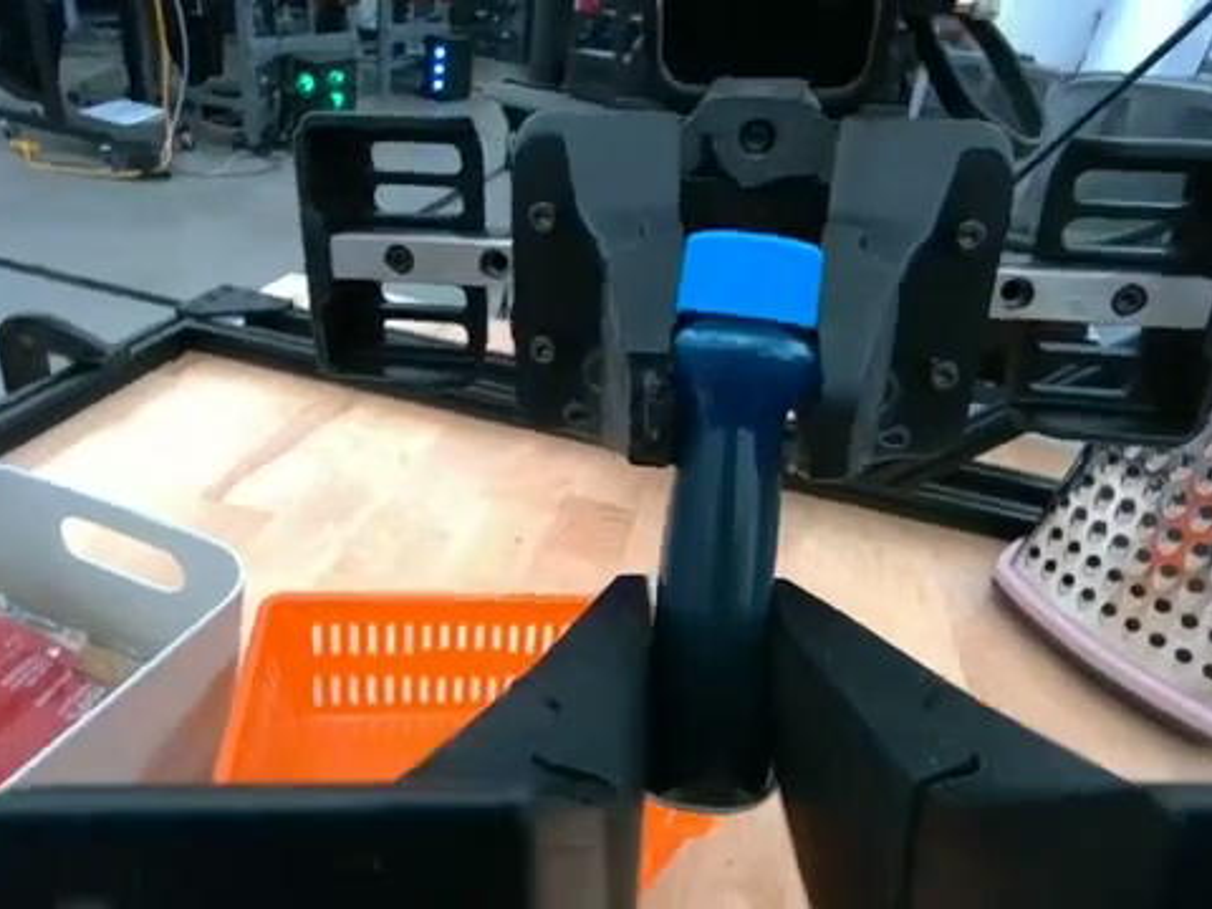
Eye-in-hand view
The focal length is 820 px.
The blue cap is approximately 1.1 centimeters in width.
The actual length of the blue cap is close to 1.7 centimeters.
The distance between the lens and the blue cap is 9.9 centimeters.
